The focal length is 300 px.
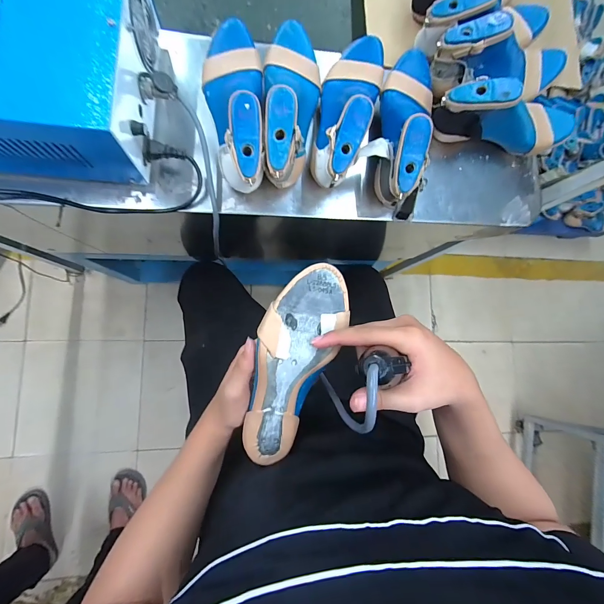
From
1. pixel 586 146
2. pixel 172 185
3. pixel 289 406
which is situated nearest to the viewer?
pixel 289 406

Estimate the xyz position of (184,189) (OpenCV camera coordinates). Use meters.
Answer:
(-0.177, -0.170, 0.449)

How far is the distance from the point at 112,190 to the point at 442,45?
0.551 meters

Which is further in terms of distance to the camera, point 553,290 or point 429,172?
point 553,290

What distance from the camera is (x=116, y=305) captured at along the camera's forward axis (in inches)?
45.25

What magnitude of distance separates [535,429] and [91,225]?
2.007 metres

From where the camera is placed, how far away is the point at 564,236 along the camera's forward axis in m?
1.458

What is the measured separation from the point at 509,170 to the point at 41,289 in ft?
4.941

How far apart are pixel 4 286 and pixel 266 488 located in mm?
1369

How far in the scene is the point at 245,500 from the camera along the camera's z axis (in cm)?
28.3

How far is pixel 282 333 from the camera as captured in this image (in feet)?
0.953

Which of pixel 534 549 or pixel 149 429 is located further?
pixel 149 429

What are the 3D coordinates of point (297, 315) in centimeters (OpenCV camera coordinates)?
(-0.4, 1.4, 29.6)

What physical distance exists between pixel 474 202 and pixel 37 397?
4.920 ft

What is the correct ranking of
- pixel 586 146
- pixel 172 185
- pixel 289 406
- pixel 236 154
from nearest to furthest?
1. pixel 289 406
2. pixel 236 154
3. pixel 172 185
4. pixel 586 146

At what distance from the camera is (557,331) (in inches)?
54.99

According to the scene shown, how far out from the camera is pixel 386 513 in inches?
9.30

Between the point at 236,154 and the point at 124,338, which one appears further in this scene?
the point at 124,338

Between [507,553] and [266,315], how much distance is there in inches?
10.11

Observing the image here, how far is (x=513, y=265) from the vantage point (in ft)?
4.920

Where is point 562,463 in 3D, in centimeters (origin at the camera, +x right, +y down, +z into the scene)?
(126.0, 77.8, 143.5)

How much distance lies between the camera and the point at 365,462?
318mm

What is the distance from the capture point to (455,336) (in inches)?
53.89
